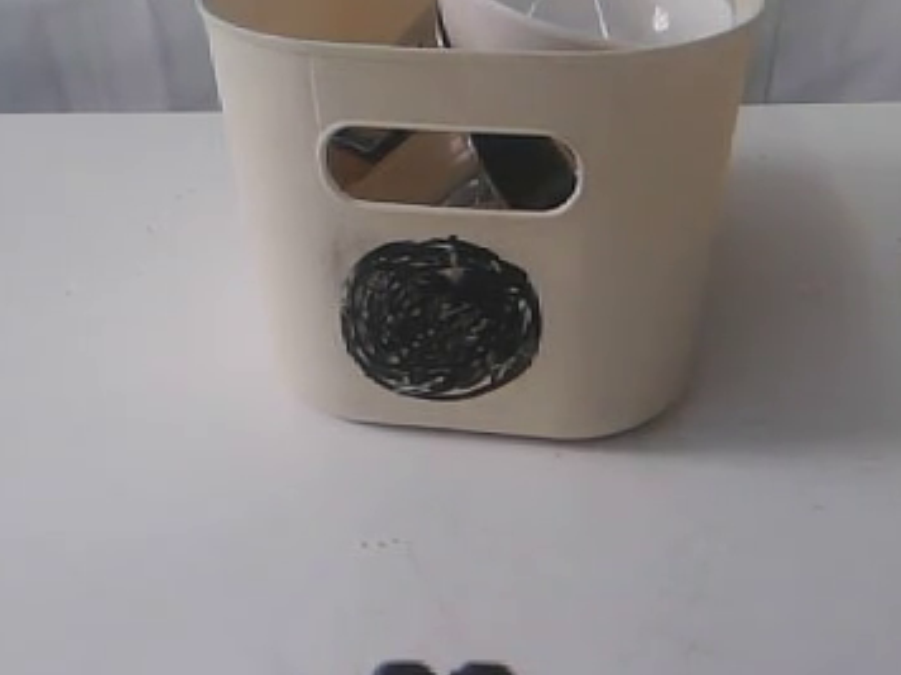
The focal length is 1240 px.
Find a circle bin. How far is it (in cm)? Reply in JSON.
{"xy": [550, 319], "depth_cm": 40.0}
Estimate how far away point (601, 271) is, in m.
0.388
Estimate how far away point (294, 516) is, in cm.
40.8
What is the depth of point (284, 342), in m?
0.438
